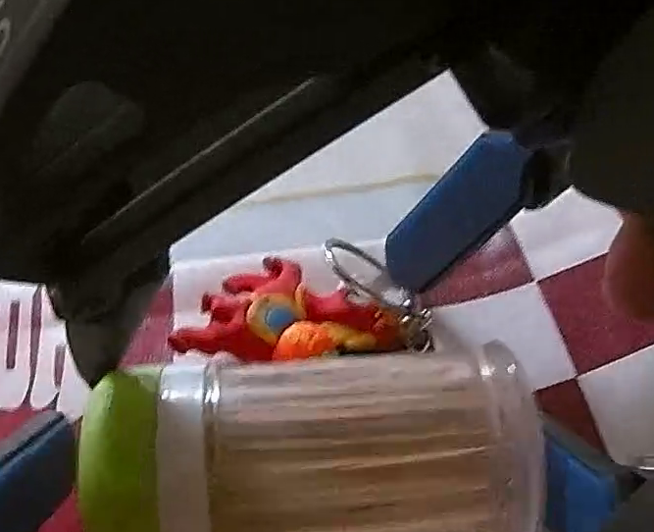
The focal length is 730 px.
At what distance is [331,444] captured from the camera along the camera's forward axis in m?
0.119

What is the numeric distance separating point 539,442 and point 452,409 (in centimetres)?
1.7

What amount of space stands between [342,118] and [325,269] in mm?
114

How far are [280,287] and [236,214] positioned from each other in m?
0.047

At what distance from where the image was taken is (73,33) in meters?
0.059

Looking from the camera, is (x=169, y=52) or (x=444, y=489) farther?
(x=444, y=489)

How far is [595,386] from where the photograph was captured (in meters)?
0.166

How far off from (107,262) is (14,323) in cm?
10.9

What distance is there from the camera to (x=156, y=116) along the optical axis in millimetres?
72

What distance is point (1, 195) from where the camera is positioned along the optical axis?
0.239 ft

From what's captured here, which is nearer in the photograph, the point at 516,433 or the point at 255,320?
the point at 516,433

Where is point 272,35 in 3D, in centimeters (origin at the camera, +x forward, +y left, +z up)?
(6.8, 0.5, 2.2)

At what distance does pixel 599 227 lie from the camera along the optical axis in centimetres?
19.5

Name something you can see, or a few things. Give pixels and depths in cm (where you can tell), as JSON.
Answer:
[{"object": "red toy keychain", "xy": [281, 323], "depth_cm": 17.3}, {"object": "clear toothpick jar", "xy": [349, 465]}]

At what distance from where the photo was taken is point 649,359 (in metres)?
0.165

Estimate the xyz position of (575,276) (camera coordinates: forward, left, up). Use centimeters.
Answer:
(18.8, -6.6, -0.3)

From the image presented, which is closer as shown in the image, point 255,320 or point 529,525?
point 529,525

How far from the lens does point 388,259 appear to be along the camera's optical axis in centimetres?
18.5
